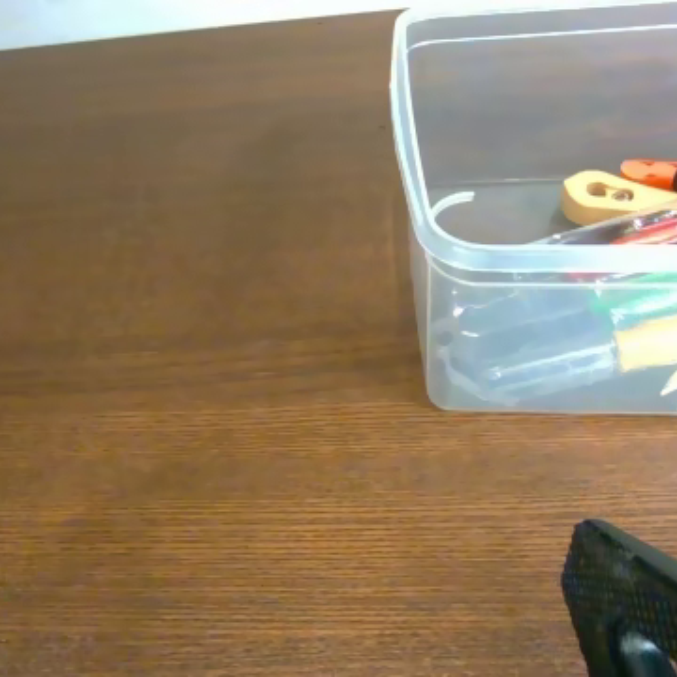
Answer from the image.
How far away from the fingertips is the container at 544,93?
308 mm away.
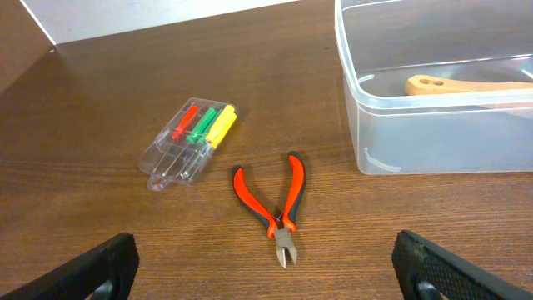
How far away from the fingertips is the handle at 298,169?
162 mm away.
